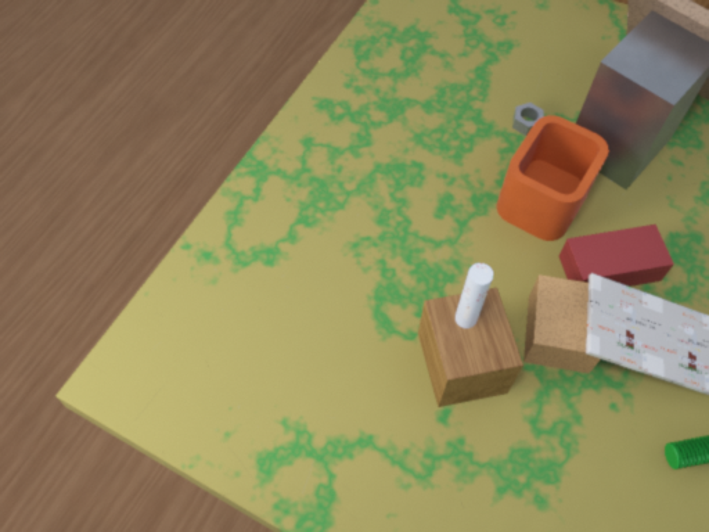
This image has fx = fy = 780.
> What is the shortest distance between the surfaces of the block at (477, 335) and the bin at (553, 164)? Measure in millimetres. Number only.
95
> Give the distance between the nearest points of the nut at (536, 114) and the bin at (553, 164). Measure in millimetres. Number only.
26
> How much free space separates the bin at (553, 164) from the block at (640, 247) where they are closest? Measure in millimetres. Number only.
16
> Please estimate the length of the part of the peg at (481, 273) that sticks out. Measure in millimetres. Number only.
68
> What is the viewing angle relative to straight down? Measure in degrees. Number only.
29
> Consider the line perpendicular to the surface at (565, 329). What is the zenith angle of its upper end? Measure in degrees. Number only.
0
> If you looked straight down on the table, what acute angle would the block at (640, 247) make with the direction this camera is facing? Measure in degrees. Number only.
77
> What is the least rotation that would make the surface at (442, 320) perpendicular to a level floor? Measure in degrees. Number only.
90
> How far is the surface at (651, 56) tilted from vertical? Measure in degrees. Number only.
90
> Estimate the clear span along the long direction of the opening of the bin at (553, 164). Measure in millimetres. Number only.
65
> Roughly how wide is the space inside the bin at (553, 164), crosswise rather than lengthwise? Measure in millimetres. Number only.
50
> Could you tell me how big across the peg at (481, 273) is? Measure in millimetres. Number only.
16
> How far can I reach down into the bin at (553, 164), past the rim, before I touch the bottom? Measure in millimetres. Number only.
52
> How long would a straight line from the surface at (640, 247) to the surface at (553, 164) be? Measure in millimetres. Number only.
114
